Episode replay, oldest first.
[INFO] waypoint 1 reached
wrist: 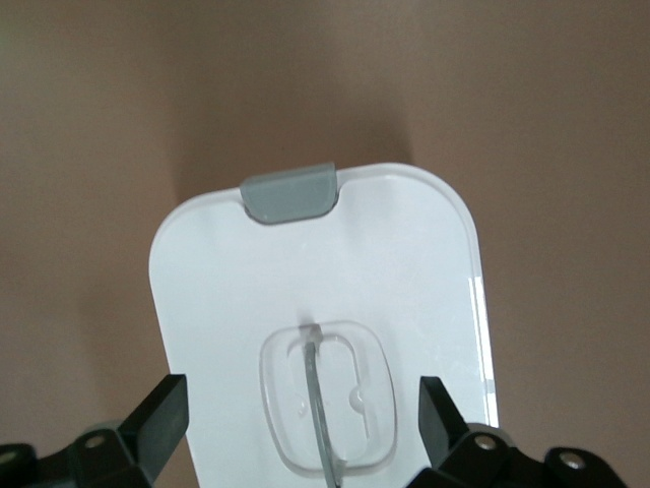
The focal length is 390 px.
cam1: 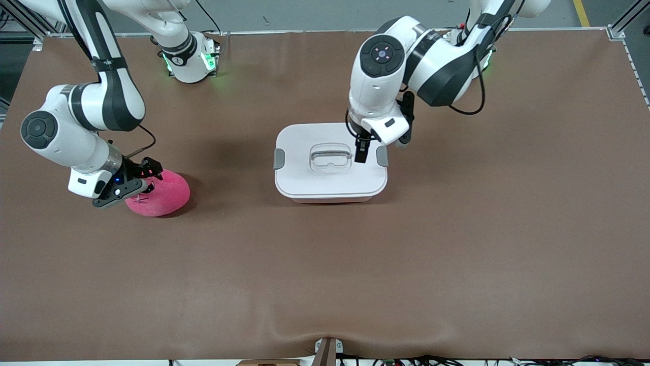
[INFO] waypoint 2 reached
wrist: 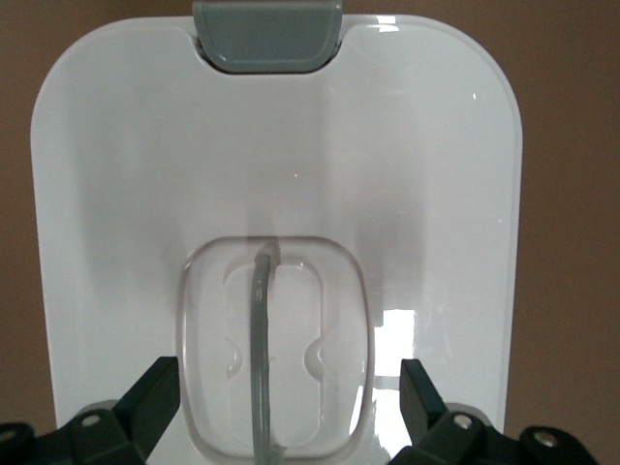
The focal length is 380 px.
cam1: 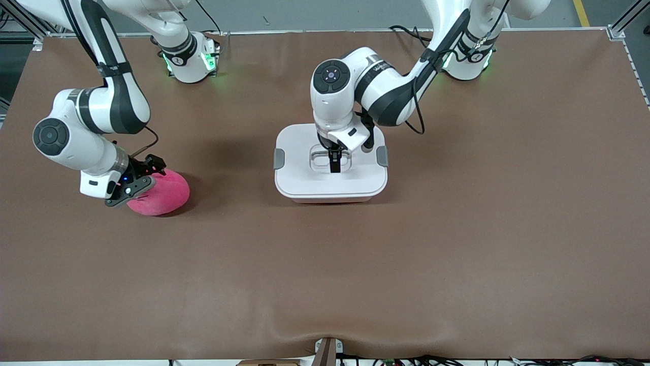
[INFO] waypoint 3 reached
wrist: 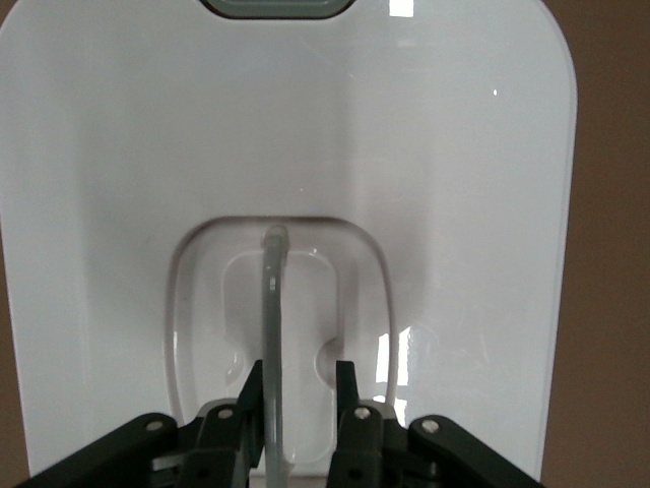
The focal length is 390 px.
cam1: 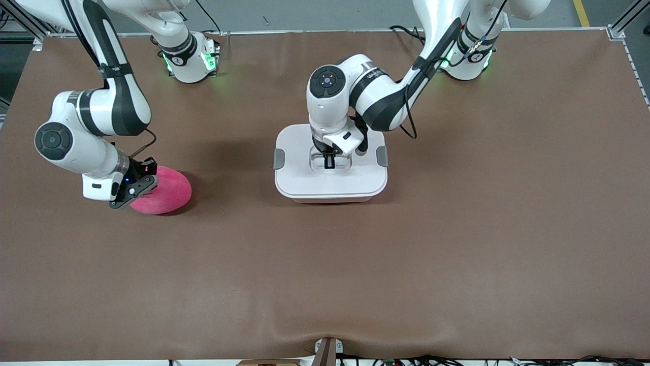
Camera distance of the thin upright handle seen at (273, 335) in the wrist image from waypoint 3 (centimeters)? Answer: 15.6
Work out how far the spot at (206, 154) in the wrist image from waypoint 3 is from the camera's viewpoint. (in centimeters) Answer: 14.9
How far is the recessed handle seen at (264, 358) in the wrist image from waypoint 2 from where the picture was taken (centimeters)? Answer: 18.9
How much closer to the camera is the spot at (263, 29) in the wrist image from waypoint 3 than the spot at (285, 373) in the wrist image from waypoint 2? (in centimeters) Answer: 4.8
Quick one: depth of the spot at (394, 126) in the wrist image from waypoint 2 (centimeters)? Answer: 16.6
